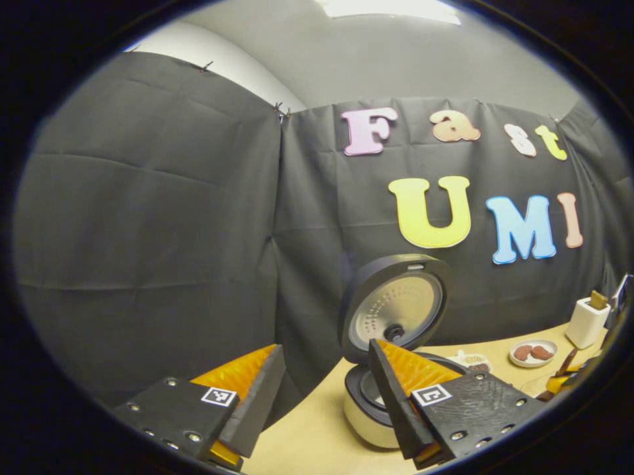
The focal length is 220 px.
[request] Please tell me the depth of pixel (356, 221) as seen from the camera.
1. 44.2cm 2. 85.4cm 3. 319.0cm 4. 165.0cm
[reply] 2. 85.4cm
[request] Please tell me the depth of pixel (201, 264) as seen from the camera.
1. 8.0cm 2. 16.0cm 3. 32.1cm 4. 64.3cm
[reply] 4. 64.3cm
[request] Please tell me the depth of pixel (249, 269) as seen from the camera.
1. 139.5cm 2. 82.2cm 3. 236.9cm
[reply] 2. 82.2cm
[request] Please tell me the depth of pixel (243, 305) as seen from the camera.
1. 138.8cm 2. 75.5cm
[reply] 2. 75.5cm
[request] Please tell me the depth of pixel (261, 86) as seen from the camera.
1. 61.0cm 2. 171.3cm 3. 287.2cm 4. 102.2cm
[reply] 2. 171.3cm
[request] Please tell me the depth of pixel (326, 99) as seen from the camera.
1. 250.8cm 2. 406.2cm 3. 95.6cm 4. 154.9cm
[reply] 1. 250.8cm
